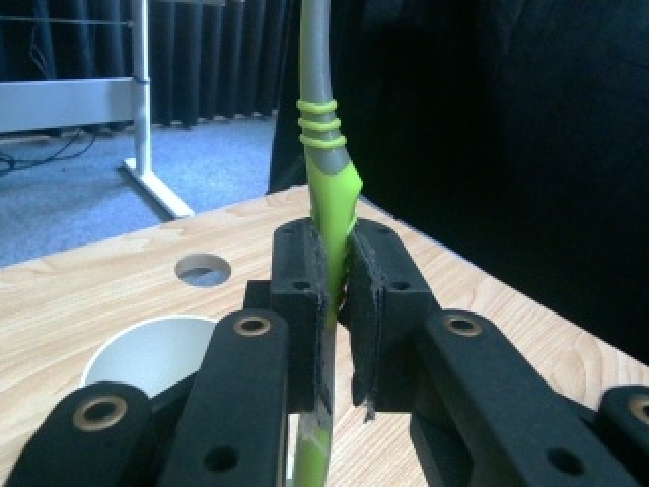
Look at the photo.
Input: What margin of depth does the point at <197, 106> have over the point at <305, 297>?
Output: 81.4 inches
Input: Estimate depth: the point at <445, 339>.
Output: 2.8 inches
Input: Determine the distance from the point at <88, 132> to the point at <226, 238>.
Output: 71.7 inches
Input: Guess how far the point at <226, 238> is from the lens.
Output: 17.3 inches
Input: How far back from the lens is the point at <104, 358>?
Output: 7.3 inches
